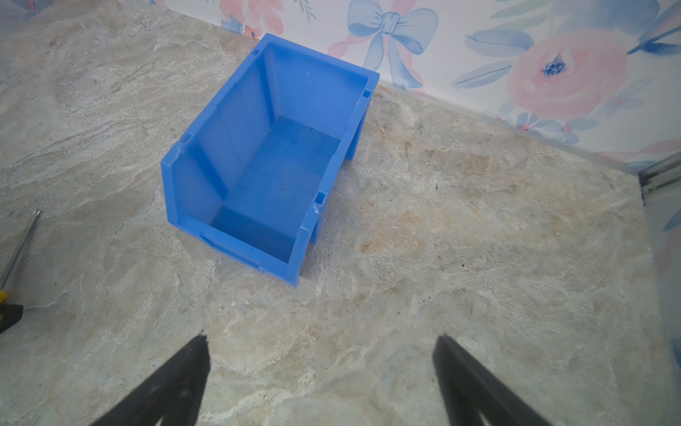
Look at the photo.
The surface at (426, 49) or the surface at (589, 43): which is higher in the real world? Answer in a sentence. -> It's the surface at (589, 43).
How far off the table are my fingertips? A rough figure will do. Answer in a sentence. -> I'd estimate 20 cm.
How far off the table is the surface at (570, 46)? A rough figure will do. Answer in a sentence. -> Its height is 11 cm.
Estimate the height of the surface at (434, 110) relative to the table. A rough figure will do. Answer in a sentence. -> It's 0 cm up.
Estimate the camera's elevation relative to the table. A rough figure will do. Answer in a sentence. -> It's 30 cm up.
